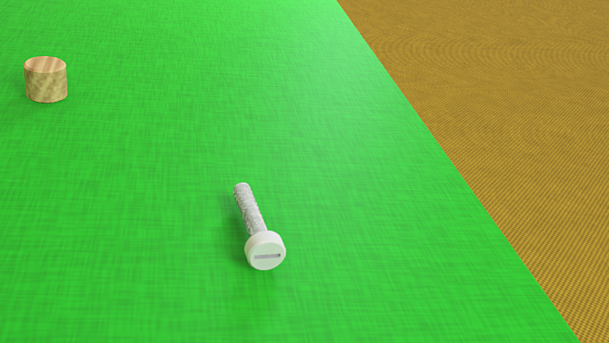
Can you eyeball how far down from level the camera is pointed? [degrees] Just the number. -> 30
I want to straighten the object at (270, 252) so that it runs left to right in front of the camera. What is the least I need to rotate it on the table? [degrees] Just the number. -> 73
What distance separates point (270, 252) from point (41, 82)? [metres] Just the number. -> 0.22
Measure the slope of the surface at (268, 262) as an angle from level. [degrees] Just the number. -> 88
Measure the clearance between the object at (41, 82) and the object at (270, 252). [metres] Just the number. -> 0.16
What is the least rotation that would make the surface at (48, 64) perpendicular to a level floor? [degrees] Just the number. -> 90
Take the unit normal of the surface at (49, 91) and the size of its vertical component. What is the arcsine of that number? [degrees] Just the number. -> 0
